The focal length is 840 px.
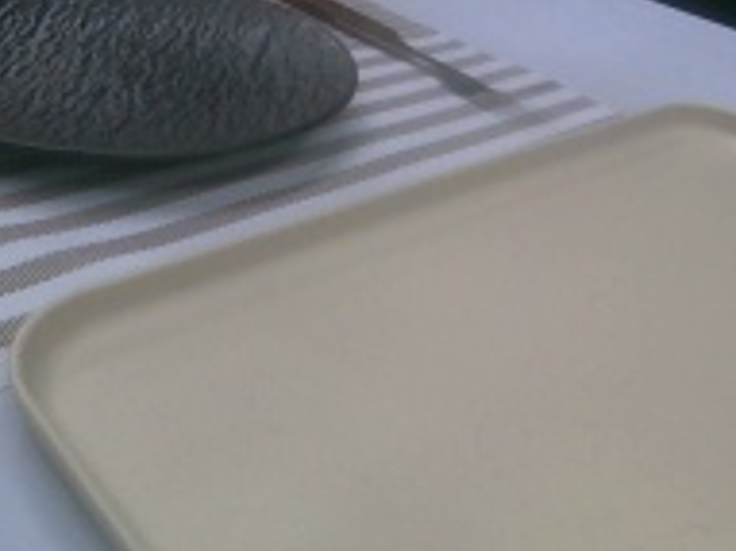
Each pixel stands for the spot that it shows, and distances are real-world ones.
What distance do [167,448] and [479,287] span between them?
12.6 cm

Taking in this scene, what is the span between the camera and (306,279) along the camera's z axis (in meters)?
0.27

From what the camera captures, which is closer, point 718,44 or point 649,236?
point 649,236

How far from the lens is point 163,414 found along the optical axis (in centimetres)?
21.0

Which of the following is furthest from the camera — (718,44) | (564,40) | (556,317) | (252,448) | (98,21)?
(718,44)

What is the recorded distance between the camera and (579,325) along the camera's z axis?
0.28m

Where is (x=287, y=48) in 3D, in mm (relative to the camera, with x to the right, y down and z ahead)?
(-40, -109, 400)

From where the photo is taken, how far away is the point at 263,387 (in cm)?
22.4

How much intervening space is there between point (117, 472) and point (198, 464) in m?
0.02

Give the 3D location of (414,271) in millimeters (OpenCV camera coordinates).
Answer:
(15, -1, 285)

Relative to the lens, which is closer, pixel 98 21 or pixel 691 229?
pixel 691 229

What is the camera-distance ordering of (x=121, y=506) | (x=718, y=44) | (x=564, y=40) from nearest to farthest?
(x=121, y=506) < (x=564, y=40) < (x=718, y=44)

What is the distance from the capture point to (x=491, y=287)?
0.29 m

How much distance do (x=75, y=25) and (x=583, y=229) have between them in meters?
0.26

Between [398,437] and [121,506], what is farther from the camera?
[398,437]

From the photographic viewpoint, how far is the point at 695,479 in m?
0.23

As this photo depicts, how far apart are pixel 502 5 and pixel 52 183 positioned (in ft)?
1.28

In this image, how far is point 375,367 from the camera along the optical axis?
9.45 inches

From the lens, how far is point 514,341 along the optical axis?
0.26 m

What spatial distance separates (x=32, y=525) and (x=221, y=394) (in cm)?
5.9

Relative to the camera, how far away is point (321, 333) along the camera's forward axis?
0.815 ft

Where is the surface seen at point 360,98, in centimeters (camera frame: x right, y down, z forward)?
(-0.5, -8.6, 40.9)

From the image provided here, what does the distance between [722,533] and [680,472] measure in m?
0.02
